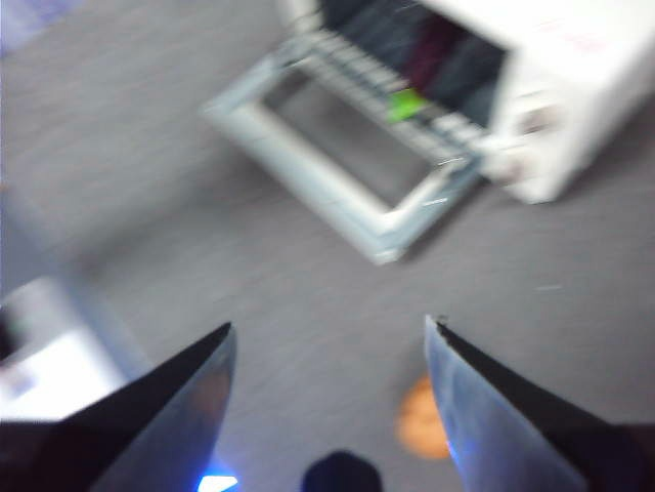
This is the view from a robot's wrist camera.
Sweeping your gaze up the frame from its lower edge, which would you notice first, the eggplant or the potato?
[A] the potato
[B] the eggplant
A
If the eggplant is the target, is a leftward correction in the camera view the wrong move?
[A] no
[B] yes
B
